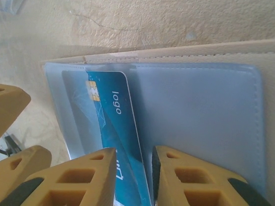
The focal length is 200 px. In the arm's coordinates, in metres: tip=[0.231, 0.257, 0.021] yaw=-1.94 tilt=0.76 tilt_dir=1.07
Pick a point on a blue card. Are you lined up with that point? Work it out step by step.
Blue card: at (113, 115)
Spot straight below the gripper: (136, 154)
Error right in the image ≈ -0.015 m
Error up in the image ≈ 0.016 m
Image right, in the arm's axes = (cos(yaw), sin(yaw)) = (cos(-1.94), sin(-1.94)) = (-0.361, -0.933)
Image up, in the arm's axes = (-sin(yaw), cos(yaw)) = (0.933, -0.361)
Move = error right × image right + error up × image up = -0.015 × (-0.361, -0.933) + 0.016 × (0.933, -0.361) = (0.020, 0.008) m
Target = tip + move = (0.231, 0.257) + (0.020, 0.008) = (0.251, 0.265) m
Distance to move = √(0.020² + 0.008²) = 0.022 m
Lined up (within 0.02 m)? 0.022 ≥ 0.02, so no
